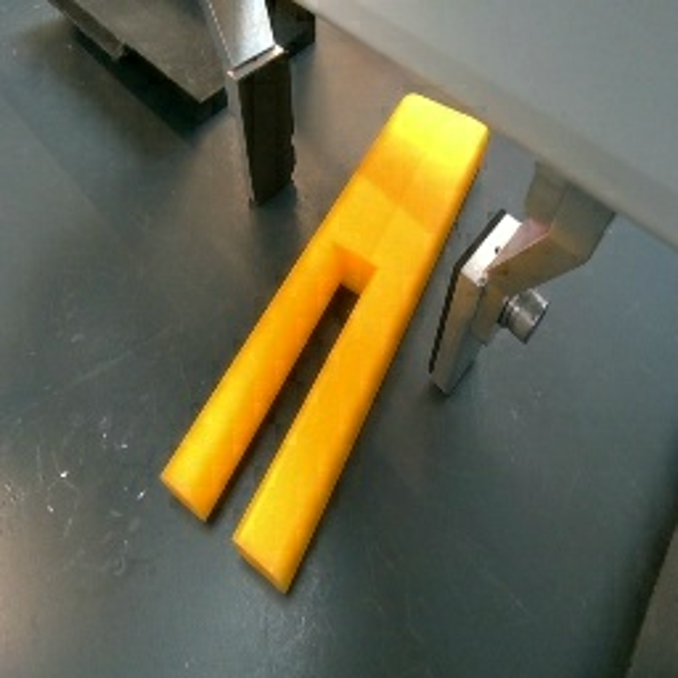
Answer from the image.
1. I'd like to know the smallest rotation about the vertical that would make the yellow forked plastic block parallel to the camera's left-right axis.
60 deg
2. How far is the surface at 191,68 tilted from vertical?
90 deg
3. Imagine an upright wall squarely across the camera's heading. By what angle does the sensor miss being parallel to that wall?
56 deg
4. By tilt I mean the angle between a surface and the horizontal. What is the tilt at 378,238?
0 deg
